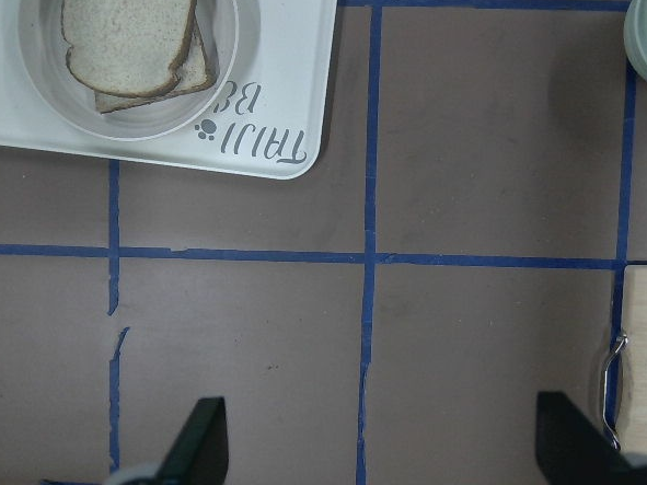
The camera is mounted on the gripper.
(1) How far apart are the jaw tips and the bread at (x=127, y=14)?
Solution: 40.7 centimeters
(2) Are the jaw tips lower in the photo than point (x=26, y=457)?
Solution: no
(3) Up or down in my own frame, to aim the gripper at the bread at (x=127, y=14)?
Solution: up
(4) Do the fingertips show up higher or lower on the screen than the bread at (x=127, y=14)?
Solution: lower
